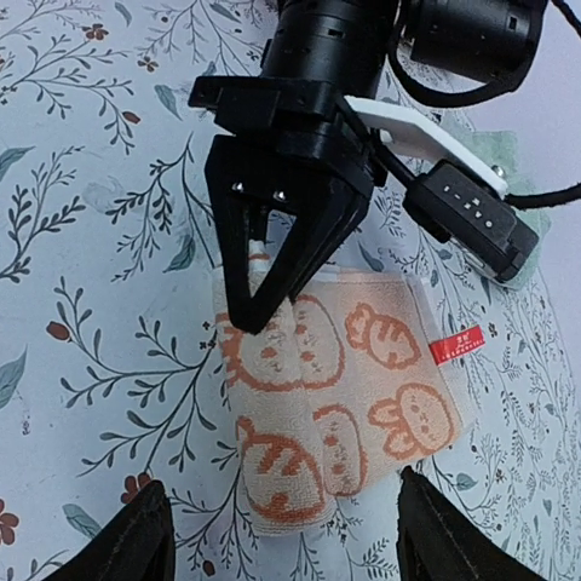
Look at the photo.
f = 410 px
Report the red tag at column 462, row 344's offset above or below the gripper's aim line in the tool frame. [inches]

Move the gripper 3.1 in down.

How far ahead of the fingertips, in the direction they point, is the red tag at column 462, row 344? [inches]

7.4 in.

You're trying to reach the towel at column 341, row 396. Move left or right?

It's right for the towel at column 341, row 396.

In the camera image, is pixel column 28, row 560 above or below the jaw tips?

Pixel column 28, row 560 appears below the jaw tips in the camera image.

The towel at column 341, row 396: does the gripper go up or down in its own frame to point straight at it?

Go down.

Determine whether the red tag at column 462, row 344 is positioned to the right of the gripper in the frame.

Yep

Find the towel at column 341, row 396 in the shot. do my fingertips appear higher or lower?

In the shot, the fingertips appear lower than the towel at column 341, row 396.

